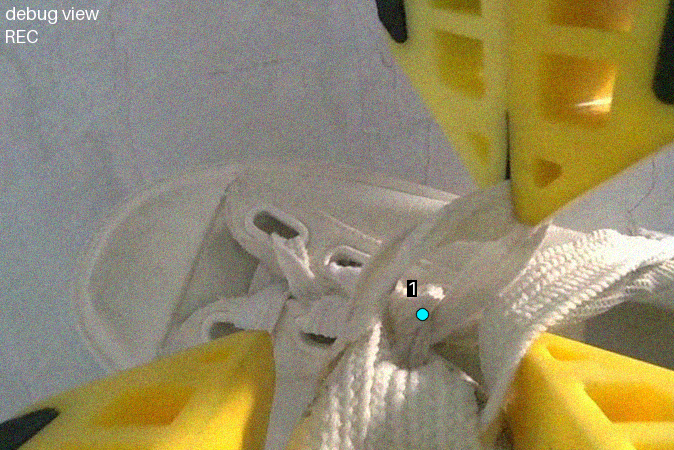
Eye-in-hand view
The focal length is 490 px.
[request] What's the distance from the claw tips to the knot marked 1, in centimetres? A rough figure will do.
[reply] 1 cm
